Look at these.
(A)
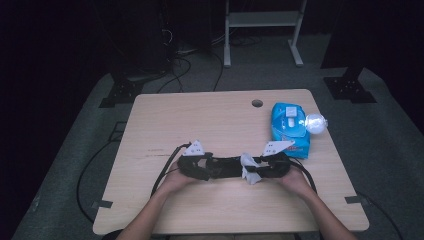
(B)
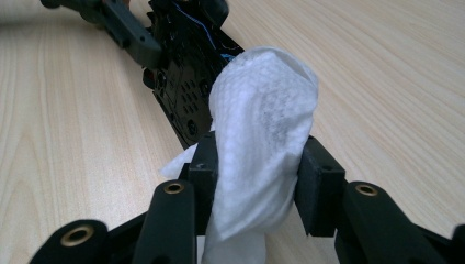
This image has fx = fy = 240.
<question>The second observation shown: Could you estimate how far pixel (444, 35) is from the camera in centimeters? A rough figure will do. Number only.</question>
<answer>22</answer>
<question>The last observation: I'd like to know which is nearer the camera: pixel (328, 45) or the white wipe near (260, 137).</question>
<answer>white wipe near (260, 137)</answer>
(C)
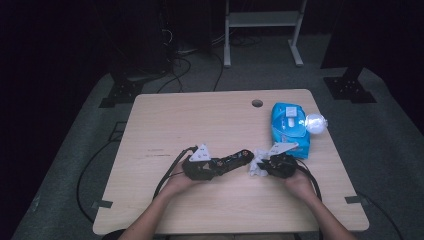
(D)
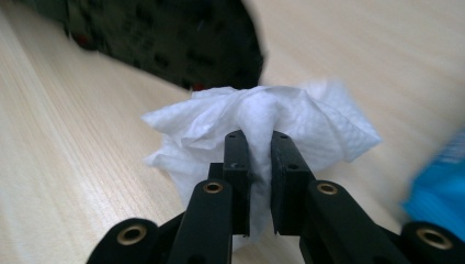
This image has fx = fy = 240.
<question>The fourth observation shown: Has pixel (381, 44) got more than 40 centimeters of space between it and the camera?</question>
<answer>Nope.</answer>
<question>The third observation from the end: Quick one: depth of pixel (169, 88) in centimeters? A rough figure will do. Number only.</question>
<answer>16</answer>
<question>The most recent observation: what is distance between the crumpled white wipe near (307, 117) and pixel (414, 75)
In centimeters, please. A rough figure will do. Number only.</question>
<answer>10</answer>
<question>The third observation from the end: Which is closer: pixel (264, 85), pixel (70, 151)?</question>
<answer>pixel (264, 85)</answer>
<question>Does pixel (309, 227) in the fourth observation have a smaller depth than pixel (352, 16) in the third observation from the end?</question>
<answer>Yep.</answer>
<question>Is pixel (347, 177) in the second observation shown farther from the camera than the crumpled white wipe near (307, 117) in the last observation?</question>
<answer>Yep.</answer>
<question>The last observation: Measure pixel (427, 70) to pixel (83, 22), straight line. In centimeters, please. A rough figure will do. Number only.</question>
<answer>21</answer>
